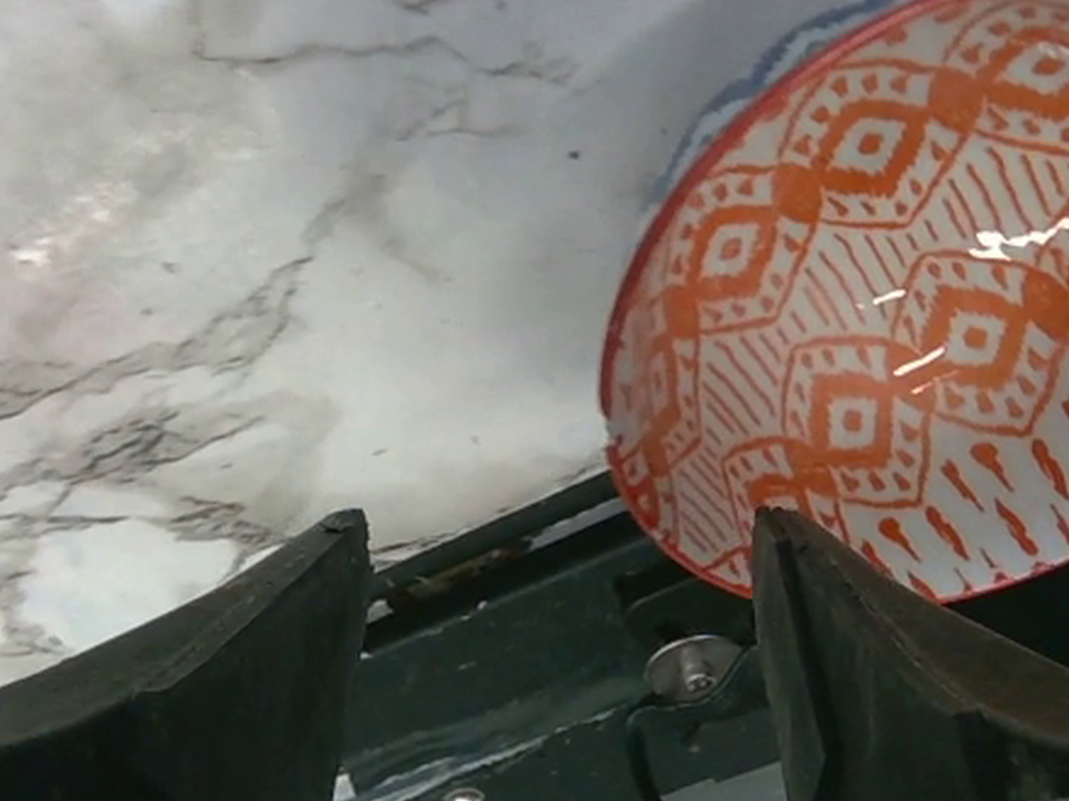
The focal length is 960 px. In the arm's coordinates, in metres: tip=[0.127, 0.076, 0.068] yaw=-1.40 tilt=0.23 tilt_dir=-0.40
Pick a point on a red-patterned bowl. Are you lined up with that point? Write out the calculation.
Red-patterned bowl: at (1016, 256)
Where the gripper would land: (537, 321)
Gap right in the picture ~ 0.091 m
Gap up in the picture ~ 0.017 m
Picture right, in the arm's axes = (cos(yaw), sin(yaw)) = (cos(-1.40), sin(-1.40)) = (0.170, -0.985)
Picture up, in the arm's axes = (-sin(yaw), cos(yaw)) = (0.985, 0.170)
Move = gap right * picture right + gap up * picture up = 0.091 * (0.170, -0.985) + 0.017 * (0.985, 0.170) = (0.032, -0.087) m
Goal = tip + move = (0.127, 0.076) + (0.032, -0.087) = (0.159, -0.011) m
Distance to move = sqrt(0.032**2 + (-0.087)**2) = 0.093 m
Lined up (within 0.02 m)? 0.093 >= 0.02, so no
